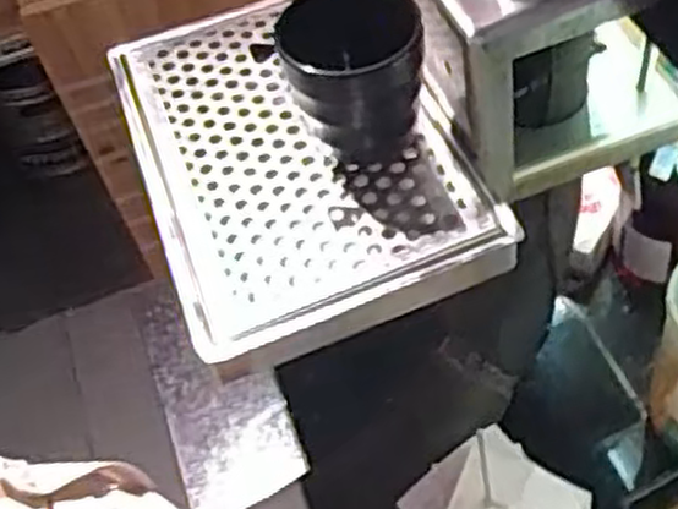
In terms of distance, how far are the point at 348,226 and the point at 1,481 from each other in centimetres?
19.8

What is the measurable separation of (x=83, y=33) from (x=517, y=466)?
0.80 m

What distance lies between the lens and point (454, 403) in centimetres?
65.5

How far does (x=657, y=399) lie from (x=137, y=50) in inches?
16.27

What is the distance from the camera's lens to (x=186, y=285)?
49.3cm

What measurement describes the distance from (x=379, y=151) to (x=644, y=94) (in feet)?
0.62

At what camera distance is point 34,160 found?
1.71 metres

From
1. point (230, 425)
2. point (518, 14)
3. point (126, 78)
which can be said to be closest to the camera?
point (518, 14)

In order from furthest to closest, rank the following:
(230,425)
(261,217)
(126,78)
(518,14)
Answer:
1. (230,425)
2. (126,78)
3. (261,217)
4. (518,14)

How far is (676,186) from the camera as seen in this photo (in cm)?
66.2

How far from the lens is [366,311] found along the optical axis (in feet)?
1.59

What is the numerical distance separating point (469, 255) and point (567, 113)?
0.446 feet

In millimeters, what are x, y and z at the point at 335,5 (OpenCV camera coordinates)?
(-2, -127, 482)

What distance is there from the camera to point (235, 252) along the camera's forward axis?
19.91 inches

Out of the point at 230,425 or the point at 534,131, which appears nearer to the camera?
the point at 534,131

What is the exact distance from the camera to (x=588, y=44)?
0.55m

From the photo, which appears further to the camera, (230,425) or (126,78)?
(230,425)

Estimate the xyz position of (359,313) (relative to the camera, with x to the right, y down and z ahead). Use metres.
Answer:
(0.011, 0.029, 0.482)

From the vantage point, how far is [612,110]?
589 mm

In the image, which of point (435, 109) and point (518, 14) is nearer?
point (518, 14)

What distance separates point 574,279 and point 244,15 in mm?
333

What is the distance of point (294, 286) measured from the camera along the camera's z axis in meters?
0.49

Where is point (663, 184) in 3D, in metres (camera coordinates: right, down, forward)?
(0.228, -0.049, 0.654)
